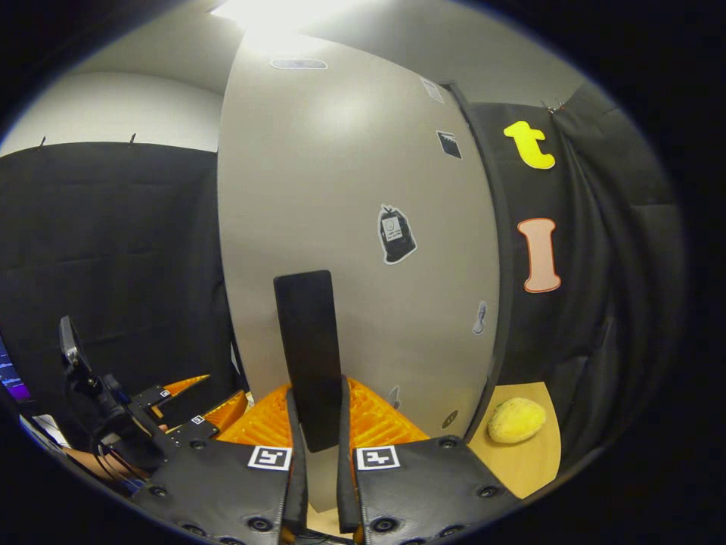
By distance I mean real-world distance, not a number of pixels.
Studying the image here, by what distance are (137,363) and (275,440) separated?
89.3cm

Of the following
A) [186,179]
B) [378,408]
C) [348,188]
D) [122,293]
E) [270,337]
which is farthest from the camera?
[186,179]

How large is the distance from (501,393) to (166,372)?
1.232 metres

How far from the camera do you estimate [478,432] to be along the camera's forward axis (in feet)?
1.457

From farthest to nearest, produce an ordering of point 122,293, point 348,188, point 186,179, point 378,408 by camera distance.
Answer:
point 186,179 → point 122,293 → point 348,188 → point 378,408

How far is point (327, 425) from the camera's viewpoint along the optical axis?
5.16 inches

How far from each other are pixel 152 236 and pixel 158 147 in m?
0.416

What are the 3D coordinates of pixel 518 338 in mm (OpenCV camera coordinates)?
(661, 298, 825)

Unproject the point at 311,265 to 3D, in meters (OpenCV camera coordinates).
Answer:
(-0.034, -0.006, 0.161)

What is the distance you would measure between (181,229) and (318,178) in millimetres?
797

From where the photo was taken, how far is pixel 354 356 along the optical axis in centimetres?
18.0

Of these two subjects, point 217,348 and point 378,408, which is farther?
point 217,348

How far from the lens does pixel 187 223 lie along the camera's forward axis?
68.9 cm

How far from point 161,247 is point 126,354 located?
46.0 cm

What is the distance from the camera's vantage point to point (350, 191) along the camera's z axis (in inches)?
6.95

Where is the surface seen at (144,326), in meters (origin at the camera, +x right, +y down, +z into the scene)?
(-0.731, 0.210, 0.549)

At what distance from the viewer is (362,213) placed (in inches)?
7.18

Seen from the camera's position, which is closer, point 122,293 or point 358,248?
point 358,248

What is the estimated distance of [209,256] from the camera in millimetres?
761

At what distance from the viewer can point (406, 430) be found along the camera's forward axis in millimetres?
90

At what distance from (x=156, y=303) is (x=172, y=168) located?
57.9 centimetres

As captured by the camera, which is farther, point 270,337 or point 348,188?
point 348,188

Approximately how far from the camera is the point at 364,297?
18.4cm
